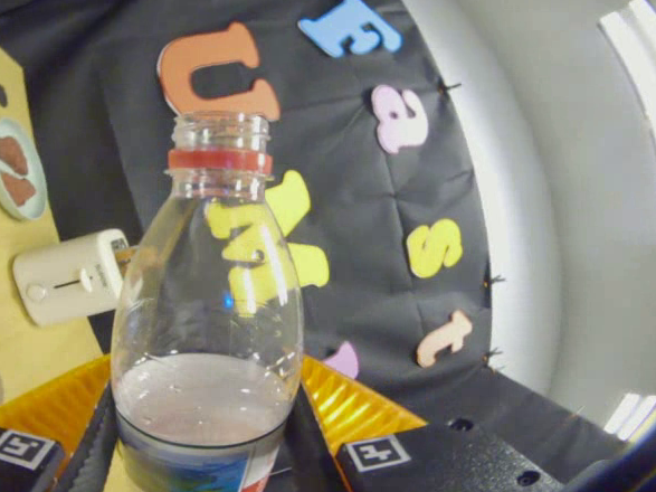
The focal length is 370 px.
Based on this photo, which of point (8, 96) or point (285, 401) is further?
point (8, 96)

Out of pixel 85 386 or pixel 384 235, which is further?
pixel 384 235

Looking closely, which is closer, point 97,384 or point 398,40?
point 97,384

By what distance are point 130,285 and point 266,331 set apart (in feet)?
0.139

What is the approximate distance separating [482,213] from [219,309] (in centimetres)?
144.2

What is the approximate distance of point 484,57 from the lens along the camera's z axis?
1.544 m

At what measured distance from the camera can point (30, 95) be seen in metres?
0.606

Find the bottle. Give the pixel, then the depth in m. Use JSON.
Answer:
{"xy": [207, 323], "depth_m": 0.090}

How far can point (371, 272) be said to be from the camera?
1104 mm

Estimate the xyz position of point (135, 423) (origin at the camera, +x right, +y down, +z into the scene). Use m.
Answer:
(-0.051, 0.063, 0.087)

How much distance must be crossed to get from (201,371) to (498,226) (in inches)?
64.43

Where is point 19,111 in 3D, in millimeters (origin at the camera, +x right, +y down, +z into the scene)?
(-679, -355, 558)

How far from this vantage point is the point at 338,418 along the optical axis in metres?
0.101

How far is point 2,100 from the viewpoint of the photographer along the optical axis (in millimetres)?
479

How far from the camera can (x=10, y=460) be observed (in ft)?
0.145

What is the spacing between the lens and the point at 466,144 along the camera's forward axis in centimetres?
131.0

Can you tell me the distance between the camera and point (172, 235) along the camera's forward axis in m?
0.093

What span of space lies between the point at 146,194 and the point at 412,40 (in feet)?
3.870
